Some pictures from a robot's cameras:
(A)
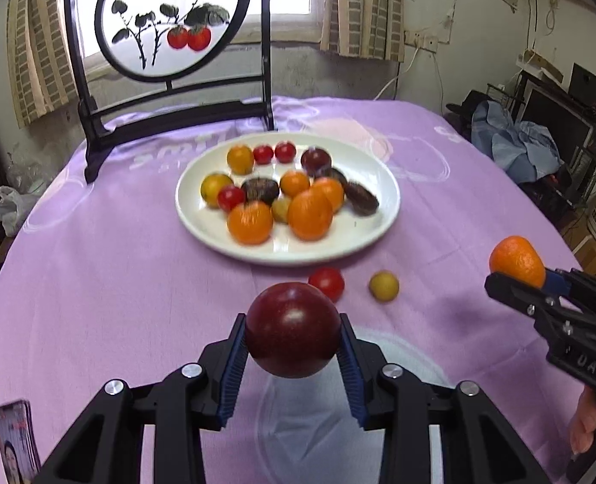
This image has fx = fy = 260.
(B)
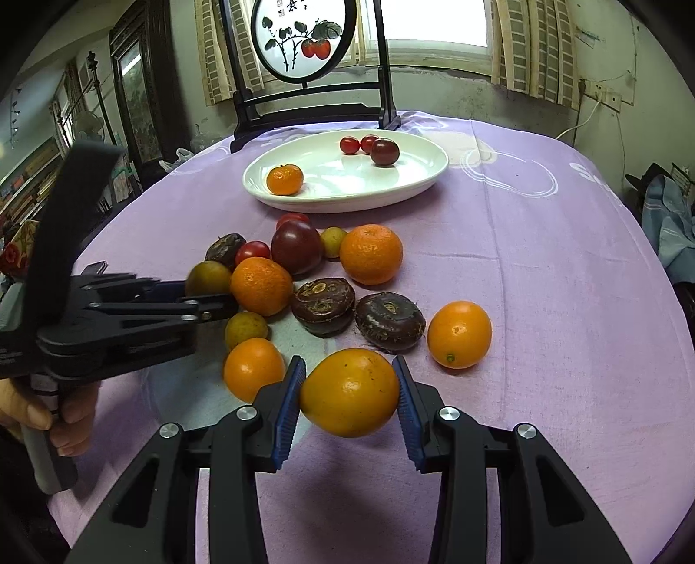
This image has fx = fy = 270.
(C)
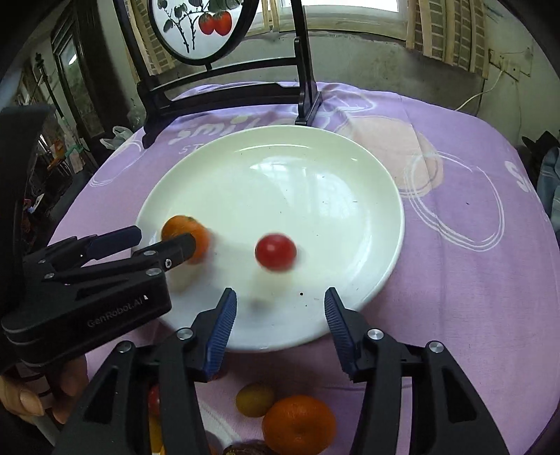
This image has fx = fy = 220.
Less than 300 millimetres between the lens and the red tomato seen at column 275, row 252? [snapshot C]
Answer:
yes
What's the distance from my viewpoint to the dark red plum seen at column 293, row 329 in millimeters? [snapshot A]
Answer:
95 millimetres, roughly.
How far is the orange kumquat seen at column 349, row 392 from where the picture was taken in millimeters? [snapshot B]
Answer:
Maybe 90 millimetres.
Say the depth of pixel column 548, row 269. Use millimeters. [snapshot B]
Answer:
About 183 millimetres.
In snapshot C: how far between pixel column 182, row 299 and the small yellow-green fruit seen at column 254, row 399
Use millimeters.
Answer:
I get 99 millimetres.
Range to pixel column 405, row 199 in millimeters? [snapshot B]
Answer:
It's roughly 246 millimetres from the lens.
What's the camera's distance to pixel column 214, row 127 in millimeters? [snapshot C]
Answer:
Around 333 millimetres.
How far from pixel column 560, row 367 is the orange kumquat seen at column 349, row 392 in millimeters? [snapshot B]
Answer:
~142 millimetres
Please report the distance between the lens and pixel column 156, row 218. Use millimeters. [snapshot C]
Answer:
Maybe 208 millimetres.
